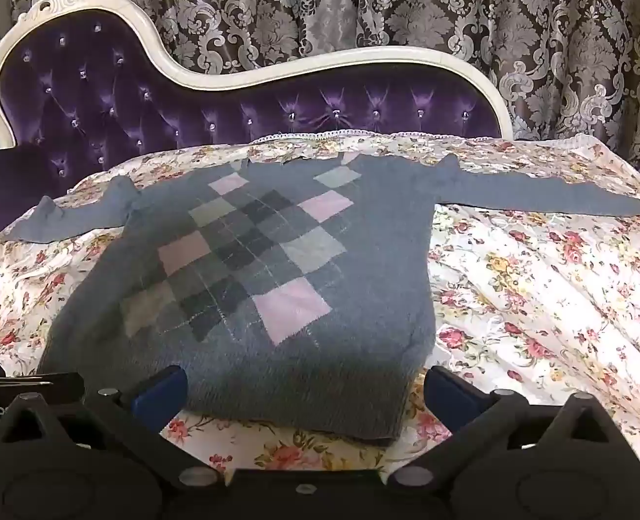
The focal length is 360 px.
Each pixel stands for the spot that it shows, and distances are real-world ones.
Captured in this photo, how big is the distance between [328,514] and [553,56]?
0.92m

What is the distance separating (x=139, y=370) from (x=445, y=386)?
8.33 inches

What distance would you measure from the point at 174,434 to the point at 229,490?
17.2 centimetres

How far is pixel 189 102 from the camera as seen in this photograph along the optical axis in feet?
2.47

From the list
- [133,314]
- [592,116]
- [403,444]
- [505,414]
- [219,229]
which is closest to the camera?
[505,414]

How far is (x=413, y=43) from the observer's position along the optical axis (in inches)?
26.98

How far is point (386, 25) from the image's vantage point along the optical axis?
693 millimetres

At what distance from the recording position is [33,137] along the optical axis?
635mm

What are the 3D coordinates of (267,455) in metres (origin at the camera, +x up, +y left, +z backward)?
(-0.107, 0.028, -0.179)

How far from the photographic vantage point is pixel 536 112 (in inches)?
27.63

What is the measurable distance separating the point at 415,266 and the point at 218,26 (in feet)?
2.38

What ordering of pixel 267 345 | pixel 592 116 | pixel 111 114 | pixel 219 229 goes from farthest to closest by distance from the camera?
1. pixel 111 114
2. pixel 592 116
3. pixel 219 229
4. pixel 267 345

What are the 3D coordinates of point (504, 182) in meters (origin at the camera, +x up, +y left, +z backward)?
(0.113, -0.260, -0.464)

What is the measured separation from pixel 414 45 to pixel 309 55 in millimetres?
231

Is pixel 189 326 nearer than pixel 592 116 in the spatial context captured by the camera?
Yes

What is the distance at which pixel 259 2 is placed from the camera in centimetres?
66.3

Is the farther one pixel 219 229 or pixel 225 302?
pixel 219 229

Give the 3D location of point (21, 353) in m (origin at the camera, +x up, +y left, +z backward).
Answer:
(-0.081, 0.275, -0.246)

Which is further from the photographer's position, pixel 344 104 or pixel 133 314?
pixel 344 104

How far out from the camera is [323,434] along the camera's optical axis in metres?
0.19

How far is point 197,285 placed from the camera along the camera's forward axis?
31.3 cm

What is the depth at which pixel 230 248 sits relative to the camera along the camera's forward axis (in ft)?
1.21

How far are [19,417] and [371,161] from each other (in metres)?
0.55
